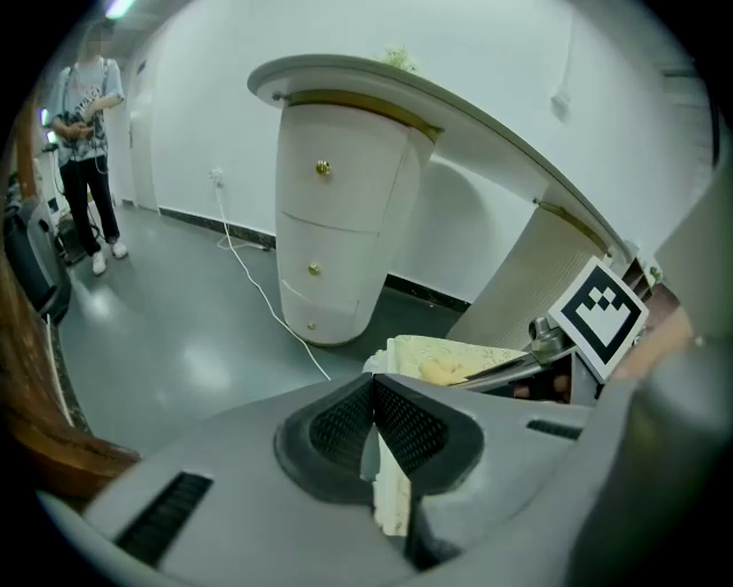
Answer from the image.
camera depth of the spot at (x=247, y=224): 99 cm
camera depth of the spot at (x=326, y=261): 40 cm
camera depth of the spot at (x=388, y=232): 41 cm
camera depth of the spot at (x=408, y=142): 26 cm
camera depth of the spot at (x=269, y=221): 96 cm
camera depth of the spot at (x=243, y=218): 97 cm
